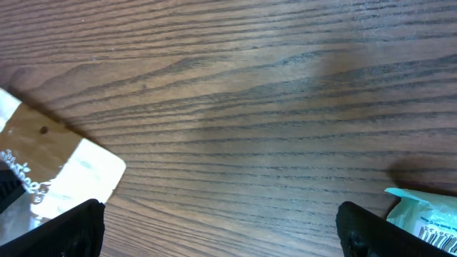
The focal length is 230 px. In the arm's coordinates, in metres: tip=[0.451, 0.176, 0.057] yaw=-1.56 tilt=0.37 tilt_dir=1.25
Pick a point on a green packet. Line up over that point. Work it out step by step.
Green packet: at (424, 213)
Going straight down, the gripper lands at: (259, 153)
Gap right in the image ≈ 0.084 m
Gap up in the image ≈ -0.009 m
Image right, in the arm's axes = (cos(yaw), sin(yaw)) = (cos(-1.56), sin(-1.56)) = (0.011, -1.000)
Image up, in the arm's axes = (-sin(yaw), cos(yaw)) = (1.000, 0.011)
Move = gap right × image right + gap up × image up = 0.084 × (0.011, -1.000) + (-0.009) × (1.000, 0.011) = (-0.008, -0.084) m
New position = tip + move = (0.451, 0.176) + (-0.008, -0.084) = (0.443, 0.092) m
Distance to move = √((-0.008)² + (-0.084)²) = 0.084 m
Lined up before the move (within 0.02 m)? 0.084 ≥ 0.02, so no
